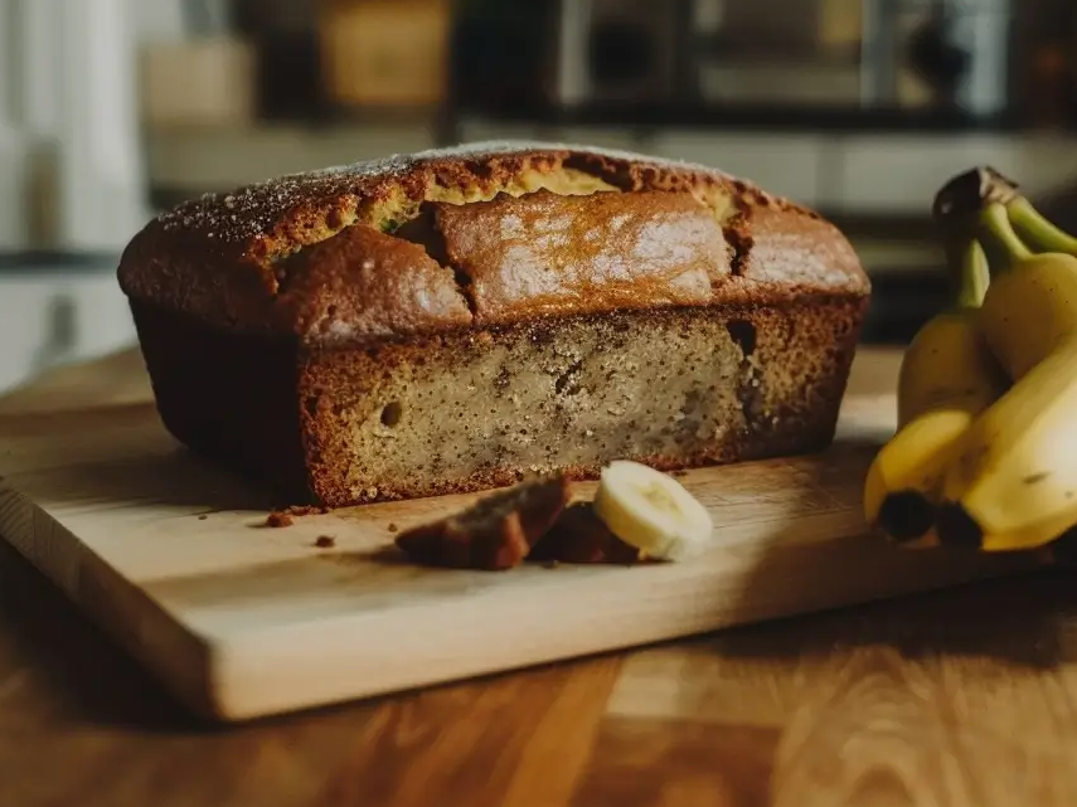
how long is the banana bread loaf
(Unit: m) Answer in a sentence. The maximum extent of the banana bread loaf is roughly 0.26 meters.
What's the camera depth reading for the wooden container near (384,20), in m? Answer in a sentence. From the lens, the wooden container near (384,20) is about 1.97 meters away.
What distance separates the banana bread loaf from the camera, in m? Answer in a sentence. Looking through the camera, the banana bread loaf is about 0.83 meters away.
